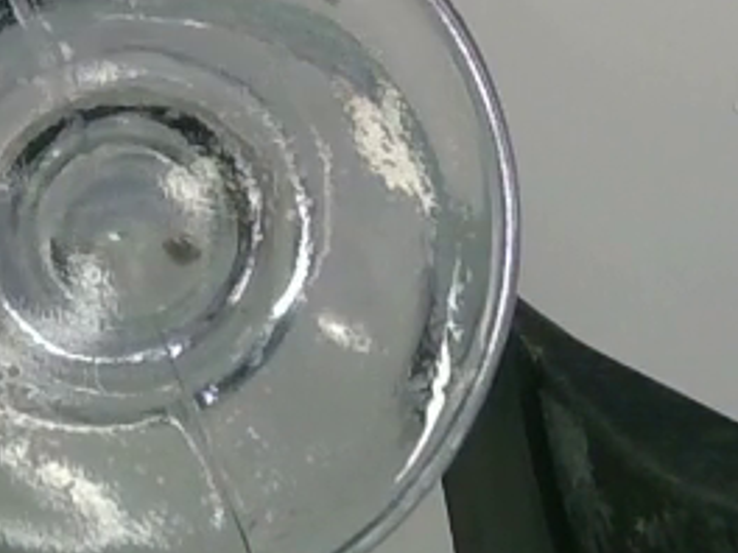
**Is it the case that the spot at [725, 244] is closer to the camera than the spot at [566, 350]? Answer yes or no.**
No.

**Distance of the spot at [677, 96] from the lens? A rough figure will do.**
Along the camera's viewing axis, the spot at [677, 96] is 0.53 meters out.

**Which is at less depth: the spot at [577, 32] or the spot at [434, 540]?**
Of the spot at [577, 32] and the spot at [434, 540], the lower depth value goes to the spot at [434, 540].

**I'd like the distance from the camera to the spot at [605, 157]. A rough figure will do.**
The estimated depth of the spot at [605, 157] from the camera is 0.51 meters.

